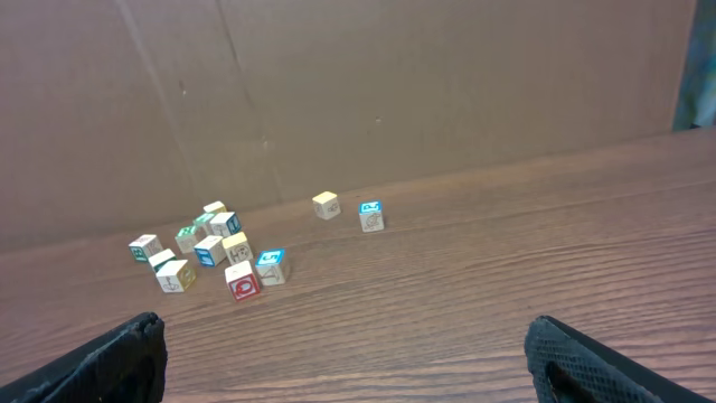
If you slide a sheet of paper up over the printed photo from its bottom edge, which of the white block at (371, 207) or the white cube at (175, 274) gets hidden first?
the white cube

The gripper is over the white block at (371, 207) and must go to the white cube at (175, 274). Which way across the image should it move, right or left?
left

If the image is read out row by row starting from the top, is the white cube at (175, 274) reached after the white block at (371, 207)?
yes

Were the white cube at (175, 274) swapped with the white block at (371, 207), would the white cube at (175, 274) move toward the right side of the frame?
yes

